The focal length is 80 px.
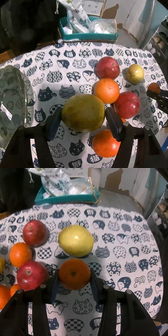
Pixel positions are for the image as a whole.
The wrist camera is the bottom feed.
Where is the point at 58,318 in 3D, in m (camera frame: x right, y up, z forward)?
(-0.049, -0.143, 0.119)

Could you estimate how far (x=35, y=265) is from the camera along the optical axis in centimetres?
12.8

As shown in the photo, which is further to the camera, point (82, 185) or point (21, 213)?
point (82, 185)

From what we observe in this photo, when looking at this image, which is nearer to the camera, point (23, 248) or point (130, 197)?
point (23, 248)

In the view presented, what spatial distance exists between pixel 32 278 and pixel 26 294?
0.060 meters

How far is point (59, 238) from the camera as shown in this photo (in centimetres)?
16.0

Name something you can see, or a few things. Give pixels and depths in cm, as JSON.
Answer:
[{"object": "tablecloth", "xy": [129, 248], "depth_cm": 21.5}, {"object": "small orange", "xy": [74, 274], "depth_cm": 8.9}]

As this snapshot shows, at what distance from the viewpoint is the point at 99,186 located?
3.596 feet

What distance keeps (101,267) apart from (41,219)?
0.234m

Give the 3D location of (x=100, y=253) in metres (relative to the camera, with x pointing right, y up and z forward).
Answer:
(0.043, -0.005, 0.205)

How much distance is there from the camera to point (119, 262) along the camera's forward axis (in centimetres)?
19.8

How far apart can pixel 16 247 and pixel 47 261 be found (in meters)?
0.087

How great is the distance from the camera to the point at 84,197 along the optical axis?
342 millimetres

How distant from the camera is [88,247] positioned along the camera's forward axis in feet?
0.538

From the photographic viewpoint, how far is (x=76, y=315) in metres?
0.129

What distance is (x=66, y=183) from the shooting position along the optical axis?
1.142 feet

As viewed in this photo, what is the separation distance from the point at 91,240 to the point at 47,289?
126mm

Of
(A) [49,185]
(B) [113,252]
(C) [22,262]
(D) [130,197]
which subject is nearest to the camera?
(C) [22,262]
